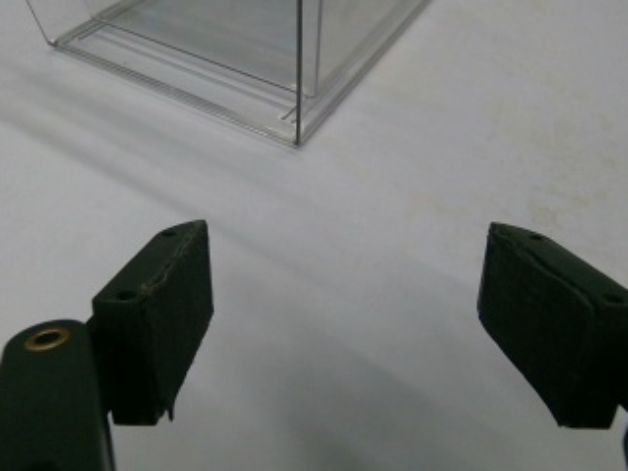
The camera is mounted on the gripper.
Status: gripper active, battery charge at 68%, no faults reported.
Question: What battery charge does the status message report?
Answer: 68%

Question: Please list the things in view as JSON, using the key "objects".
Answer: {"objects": ["transparent container", "left gripper finger", "right gripper finger", "pale surface"]}

Question: How much distance separates the camera from the spot at pixel [65, 240]?
Answer: 15.7 centimetres.

Question: is the camera less than 20 centimetres away from the spot at pixel [303, 254]
Answer: Yes.

Question: Find the distance between the box near [260, 53] and the camera.
Answer: 23.3 centimetres.

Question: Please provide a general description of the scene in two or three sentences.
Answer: Two dark gripper fingers extend into the lower part of the view, one on each side, above a pale surface. A transparent, straight-edged container is partly visible at the top, to the left of centre. Soft shadows fall across the surface, which has faint yellowish marks towards the right.

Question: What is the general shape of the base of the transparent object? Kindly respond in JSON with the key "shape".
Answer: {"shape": "rectangular"}

